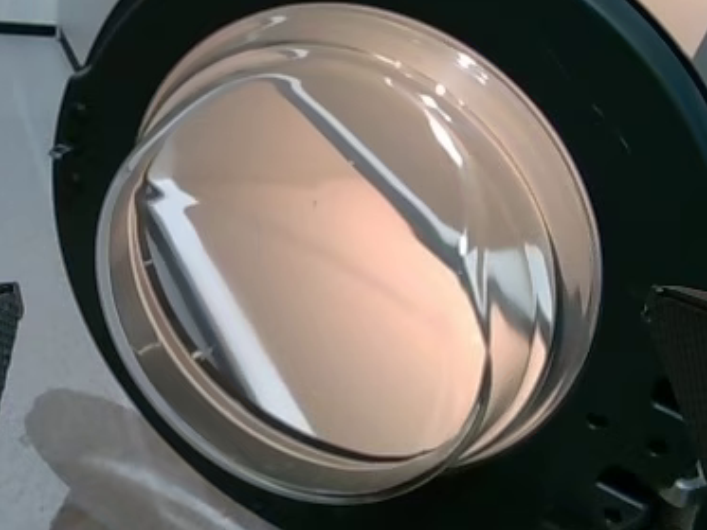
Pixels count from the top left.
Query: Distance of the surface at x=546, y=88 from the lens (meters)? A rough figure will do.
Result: I'd estimate 0.36m.
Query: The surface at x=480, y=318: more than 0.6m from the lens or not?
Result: no
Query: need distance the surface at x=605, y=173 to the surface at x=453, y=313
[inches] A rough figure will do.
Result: 4in
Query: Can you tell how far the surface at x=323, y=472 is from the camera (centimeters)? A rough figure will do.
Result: It's roughly 43cm from the lens.
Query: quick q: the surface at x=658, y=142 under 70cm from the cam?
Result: yes
